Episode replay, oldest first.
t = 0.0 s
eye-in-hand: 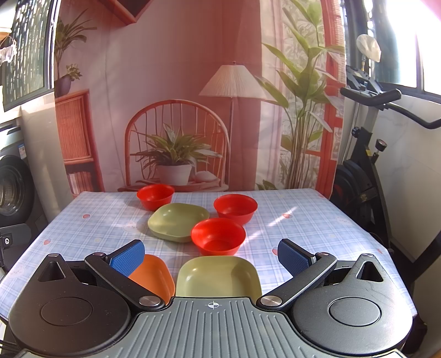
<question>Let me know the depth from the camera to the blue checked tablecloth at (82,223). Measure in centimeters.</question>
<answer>Approximately 53.4 centimeters</answer>
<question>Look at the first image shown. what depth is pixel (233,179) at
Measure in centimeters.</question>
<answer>Approximately 84.9 centimeters</answer>
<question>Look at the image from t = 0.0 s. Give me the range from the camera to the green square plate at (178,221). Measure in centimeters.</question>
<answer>Approximately 55.7 centimeters</answer>
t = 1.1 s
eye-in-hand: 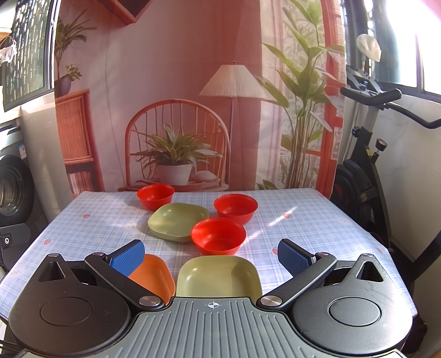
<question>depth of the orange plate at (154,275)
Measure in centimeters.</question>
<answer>Approximately 37.6 centimeters</answer>
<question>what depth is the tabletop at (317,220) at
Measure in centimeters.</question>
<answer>Approximately 54.2 centimeters</answer>
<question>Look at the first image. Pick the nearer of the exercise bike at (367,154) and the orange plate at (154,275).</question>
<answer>The orange plate</answer>
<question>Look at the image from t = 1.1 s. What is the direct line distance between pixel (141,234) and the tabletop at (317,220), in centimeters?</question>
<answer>Approximately 49.5 centimeters</answer>
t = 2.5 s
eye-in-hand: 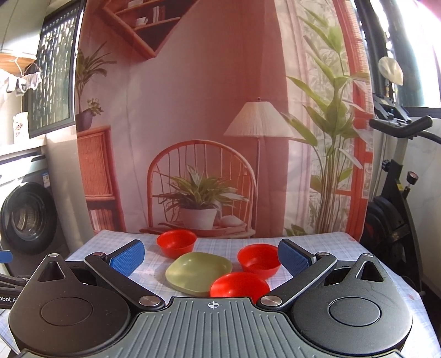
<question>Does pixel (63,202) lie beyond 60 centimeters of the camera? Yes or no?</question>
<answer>Yes</answer>
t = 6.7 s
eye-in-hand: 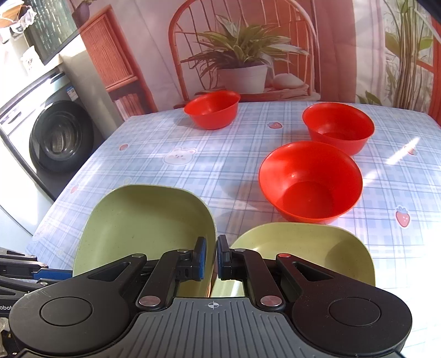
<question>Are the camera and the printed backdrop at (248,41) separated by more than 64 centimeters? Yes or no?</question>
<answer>No</answer>
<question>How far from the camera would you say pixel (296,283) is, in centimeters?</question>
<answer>Approximately 6.4 centimeters</answer>
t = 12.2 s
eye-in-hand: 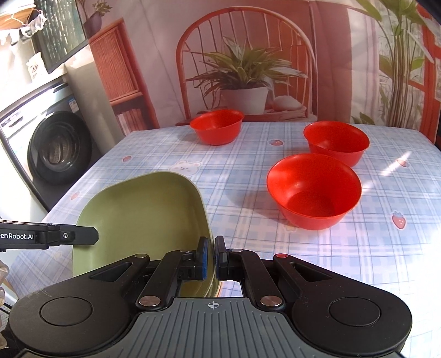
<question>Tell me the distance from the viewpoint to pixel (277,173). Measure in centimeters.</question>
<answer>Approximately 25.6 centimeters</answer>
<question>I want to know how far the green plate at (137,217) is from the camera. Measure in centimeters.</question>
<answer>Approximately 19.0 centimeters</answer>
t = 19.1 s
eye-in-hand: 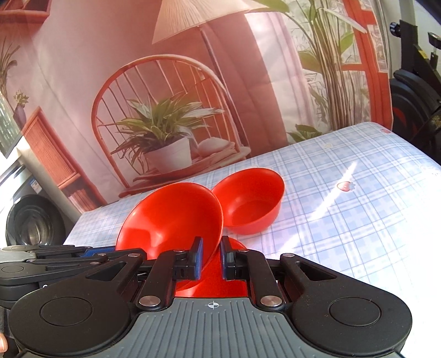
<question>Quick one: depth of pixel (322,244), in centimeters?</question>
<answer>Approximately 22.6 centimeters</answer>
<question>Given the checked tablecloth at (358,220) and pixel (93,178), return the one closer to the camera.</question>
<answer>The checked tablecloth at (358,220)</answer>
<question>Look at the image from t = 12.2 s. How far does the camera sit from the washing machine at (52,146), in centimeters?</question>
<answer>Approximately 106.9 centimeters</answer>
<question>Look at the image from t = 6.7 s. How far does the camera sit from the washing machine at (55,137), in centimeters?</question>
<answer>Approximately 107.1 centimeters</answer>
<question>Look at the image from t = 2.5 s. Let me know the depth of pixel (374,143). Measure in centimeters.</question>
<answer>Approximately 62.1 centimeters</answer>
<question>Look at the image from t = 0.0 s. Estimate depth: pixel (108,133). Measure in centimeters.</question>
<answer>Approximately 72.1 centimeters</answer>
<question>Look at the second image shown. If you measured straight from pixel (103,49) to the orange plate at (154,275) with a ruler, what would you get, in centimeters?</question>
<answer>Approximately 79.0 centimeters</answer>
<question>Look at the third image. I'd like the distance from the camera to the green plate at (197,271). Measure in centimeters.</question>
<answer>Approximately 50.3 centimeters</answer>
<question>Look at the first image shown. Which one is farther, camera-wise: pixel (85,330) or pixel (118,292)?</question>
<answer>Pixel (118,292)</answer>
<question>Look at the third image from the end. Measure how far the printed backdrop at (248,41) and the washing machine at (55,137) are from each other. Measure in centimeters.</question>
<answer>Approximately 132.0 centimeters</answer>
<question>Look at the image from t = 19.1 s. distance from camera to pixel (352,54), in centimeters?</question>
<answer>Approximately 35.1 centimeters</answer>
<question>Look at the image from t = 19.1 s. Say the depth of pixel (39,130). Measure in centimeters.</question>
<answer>Approximately 51.3 centimeters</answer>
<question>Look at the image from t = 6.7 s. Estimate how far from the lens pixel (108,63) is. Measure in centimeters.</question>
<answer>Approximately 55.8 centimeters</answer>
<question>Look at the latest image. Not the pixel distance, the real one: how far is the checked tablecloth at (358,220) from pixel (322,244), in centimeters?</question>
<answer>Approximately 6.2 centimeters</answer>
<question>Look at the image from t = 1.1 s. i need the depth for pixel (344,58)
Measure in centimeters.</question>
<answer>Approximately 59.1 centimeters</answer>
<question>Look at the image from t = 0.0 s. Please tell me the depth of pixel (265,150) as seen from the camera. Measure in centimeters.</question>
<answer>Approximately 78.7 centimeters</answer>
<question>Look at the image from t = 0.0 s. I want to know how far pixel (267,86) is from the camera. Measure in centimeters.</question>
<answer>Approximately 66.5 centimeters</answer>
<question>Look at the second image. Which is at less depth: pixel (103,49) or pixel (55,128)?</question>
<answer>Pixel (103,49)</answer>
